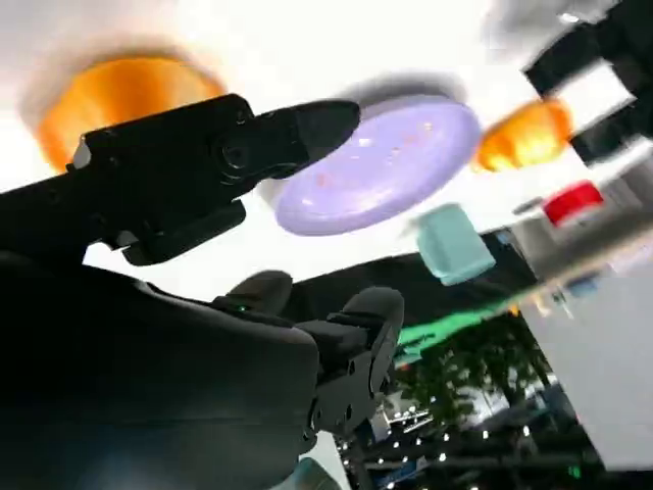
Quick one: depth of the spot at pixel (x=587, y=382)? Answer in a sentence.
=> The distance from the camera to the spot at pixel (x=587, y=382) comes out to 227 cm.
What's the camera depth reading for the spot at pixel (x=337, y=289)? Answer in a sentence.
=> The photo places the spot at pixel (x=337, y=289) at a depth of 88 cm.
How far is the spot at pixel (x=36, y=117) from me, looking through this camera? Answer in a sentence.
=> The depth at the spot at pixel (x=36, y=117) is 20 cm.
